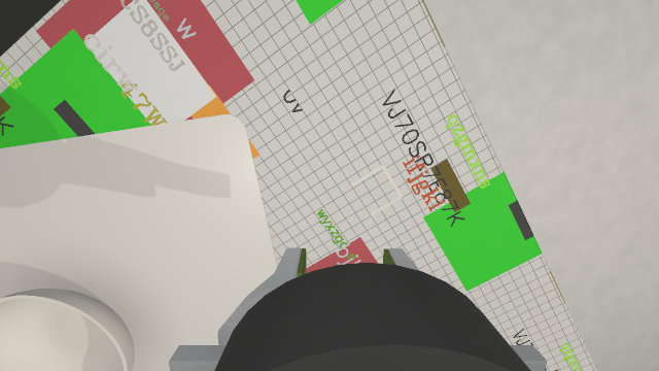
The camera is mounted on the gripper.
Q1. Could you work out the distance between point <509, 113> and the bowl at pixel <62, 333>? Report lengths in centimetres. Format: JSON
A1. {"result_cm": 110.0}

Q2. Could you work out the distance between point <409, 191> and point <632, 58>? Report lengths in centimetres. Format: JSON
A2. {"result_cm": 115.3}

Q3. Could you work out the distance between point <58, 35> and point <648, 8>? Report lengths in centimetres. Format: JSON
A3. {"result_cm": 135.5}

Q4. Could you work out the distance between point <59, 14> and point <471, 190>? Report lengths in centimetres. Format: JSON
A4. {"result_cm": 30.4}

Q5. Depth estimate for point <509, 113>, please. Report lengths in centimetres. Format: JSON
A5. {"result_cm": 82.0}

